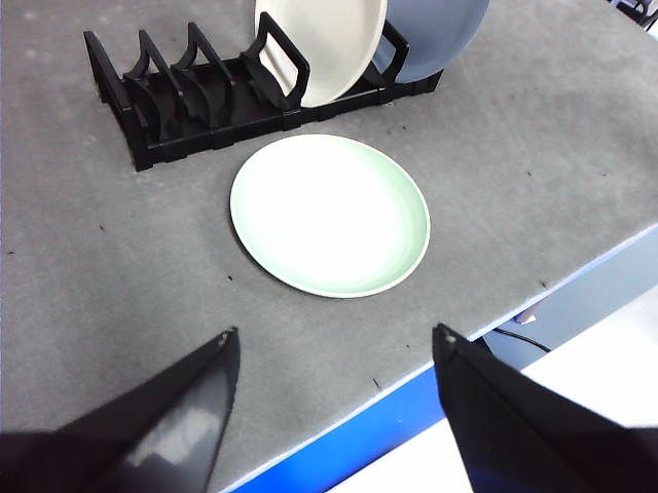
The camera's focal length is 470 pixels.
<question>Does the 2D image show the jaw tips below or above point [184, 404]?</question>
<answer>Above</answer>
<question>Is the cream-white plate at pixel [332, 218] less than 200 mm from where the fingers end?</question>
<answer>Nope</answer>
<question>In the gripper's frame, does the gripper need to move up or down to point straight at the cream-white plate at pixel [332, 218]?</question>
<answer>Down</answer>
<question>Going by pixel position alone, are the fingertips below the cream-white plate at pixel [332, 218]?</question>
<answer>Yep</answer>
